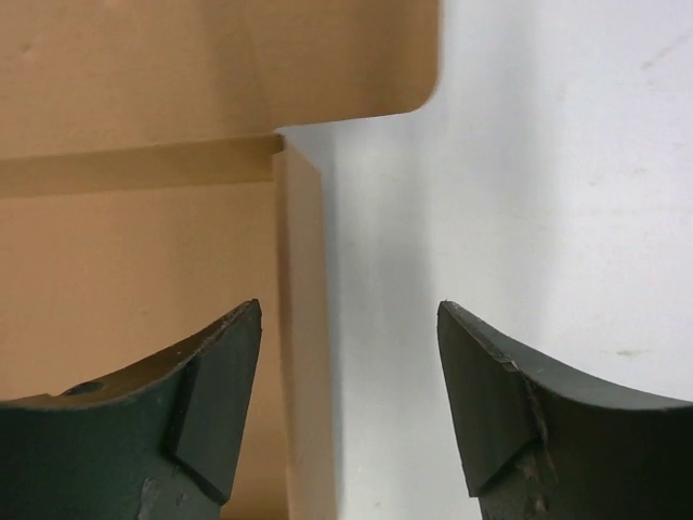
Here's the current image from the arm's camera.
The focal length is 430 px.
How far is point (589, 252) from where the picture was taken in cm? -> 19.9
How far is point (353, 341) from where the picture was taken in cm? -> 21.3
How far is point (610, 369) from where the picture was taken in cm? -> 19.9
